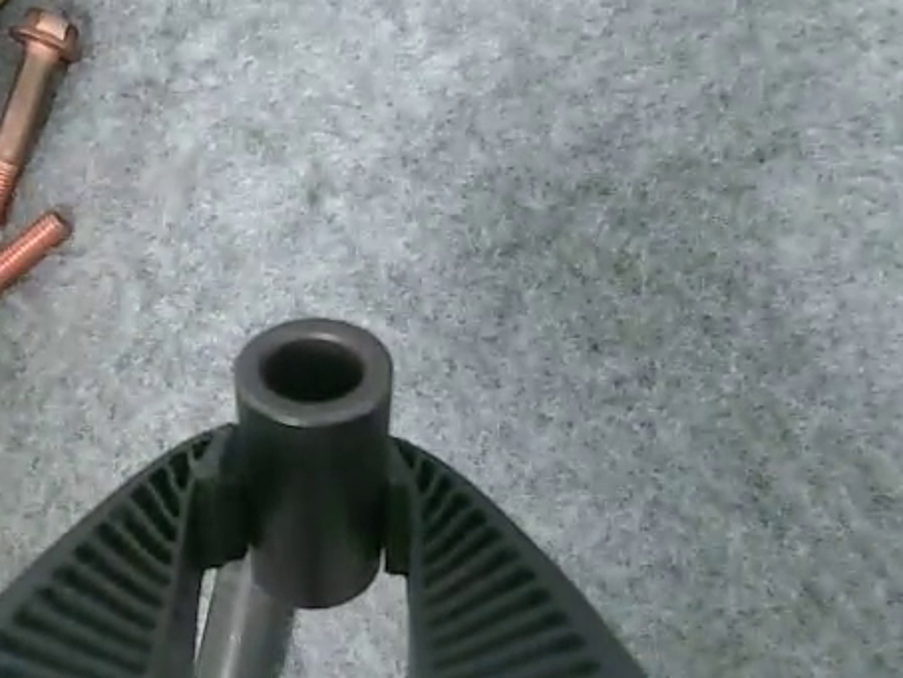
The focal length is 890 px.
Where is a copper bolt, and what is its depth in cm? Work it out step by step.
Position in the image: (48, 36)
Edge pixels: (3, 221), (51, 14)
Size in the image = √((51 − 3)² + (221 − 14)²) = 212 px
Physical size ≈ 6.2 cm
Depth = focal length × physical size / size in the image = 890 × 6.2 / 212 = 26.0 cm
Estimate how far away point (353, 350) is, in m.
0.12
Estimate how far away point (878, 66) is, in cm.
20.3
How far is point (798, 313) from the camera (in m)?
0.20
